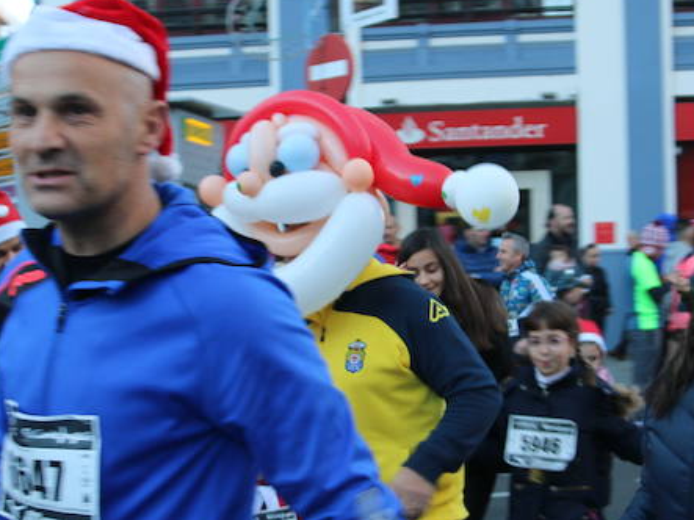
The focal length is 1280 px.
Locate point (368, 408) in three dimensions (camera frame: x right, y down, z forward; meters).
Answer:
(0.06, 0.42, 3.58)

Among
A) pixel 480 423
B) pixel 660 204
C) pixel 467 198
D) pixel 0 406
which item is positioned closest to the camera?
pixel 0 406

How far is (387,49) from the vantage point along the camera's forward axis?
19.4m

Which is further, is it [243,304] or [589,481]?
[589,481]

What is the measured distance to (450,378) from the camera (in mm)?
3574

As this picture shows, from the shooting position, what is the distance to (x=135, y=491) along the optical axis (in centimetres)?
194

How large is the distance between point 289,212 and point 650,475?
58.0 inches

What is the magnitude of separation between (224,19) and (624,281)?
24.2 ft

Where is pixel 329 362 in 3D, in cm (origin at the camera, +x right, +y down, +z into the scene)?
(-5, 29, 360)

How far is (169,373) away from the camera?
75.8 inches

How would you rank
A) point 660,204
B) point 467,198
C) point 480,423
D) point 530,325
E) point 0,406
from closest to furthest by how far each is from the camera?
point 0,406
point 480,423
point 467,198
point 530,325
point 660,204

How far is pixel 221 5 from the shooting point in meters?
20.3

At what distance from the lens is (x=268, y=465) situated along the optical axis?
6.31 ft

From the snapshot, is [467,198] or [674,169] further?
[674,169]

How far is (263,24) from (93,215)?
18.1 metres

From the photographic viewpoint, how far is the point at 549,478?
194 inches

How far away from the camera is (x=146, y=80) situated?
2.14m

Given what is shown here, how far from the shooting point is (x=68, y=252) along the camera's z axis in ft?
7.00

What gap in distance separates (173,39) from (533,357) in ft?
51.7

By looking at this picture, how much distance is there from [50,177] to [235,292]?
0.35m

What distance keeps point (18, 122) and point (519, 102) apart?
1737cm

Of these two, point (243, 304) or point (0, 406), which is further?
point (0, 406)

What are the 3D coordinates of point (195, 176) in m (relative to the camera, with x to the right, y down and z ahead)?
(-1.01, -0.56, 8.55)
